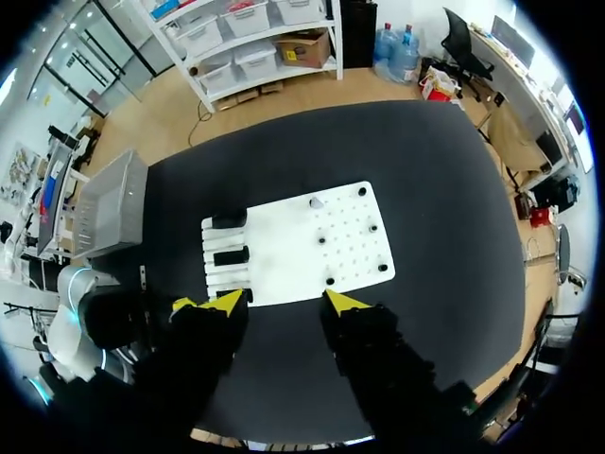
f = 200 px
Q1. Estimate how far from the lens the board at (302,241) is. [centimetres]
A1. Depth: 29.8cm.

Q2. Tell me whether the point at (165,238) is closer to the camera than the point at (209,79).
A2. yes

Q3. Quick one: depth of the point at (359,281)? [centimetres]
A3. The point at (359,281) sits about 26.8cm away.

Q4. depth from camera for the point at (243,183)
[centimetres]
A4. The depth is 35.1cm.

Q5. In this image, is the point at (305,64) over 200cm away from the camera?
A5. no

Q6. Is the distance from the camera to the point at (270,295) smaller than the distance from the camera to the point at (411,96)?
A6. yes

